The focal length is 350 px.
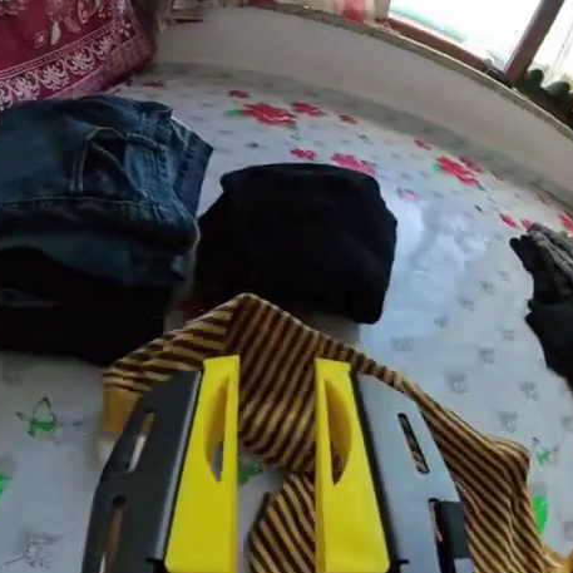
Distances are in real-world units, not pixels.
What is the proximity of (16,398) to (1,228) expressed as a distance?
22.7 centimetres

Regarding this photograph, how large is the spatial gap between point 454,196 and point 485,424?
3.008 ft

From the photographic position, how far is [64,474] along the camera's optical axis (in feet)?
1.099

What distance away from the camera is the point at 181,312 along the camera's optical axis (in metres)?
0.547

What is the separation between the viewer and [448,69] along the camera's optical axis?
1494 mm

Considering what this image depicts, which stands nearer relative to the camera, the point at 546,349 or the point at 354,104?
the point at 546,349

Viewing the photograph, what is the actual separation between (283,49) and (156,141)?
4.585ft

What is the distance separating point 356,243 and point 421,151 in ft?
3.878

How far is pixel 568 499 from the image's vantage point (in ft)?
1.459

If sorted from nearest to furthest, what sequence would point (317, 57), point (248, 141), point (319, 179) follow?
1. point (319, 179)
2. point (248, 141)
3. point (317, 57)

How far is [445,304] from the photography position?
741mm

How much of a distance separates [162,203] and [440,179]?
1.169 metres

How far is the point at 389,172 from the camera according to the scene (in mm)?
1170

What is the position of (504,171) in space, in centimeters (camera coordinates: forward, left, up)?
(171.8, -118.4, 68.9)

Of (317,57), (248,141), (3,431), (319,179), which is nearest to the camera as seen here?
(3,431)

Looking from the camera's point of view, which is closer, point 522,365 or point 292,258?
point 292,258

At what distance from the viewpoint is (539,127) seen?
1576 millimetres

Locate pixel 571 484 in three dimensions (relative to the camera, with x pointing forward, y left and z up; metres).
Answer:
(0.469, -0.558, -0.348)

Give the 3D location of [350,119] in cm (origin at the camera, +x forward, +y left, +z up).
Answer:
(147.4, -27.1, 73.8)

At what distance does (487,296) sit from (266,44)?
148.5 cm

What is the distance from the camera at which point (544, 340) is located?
73.4 cm

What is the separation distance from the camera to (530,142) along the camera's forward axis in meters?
1.643
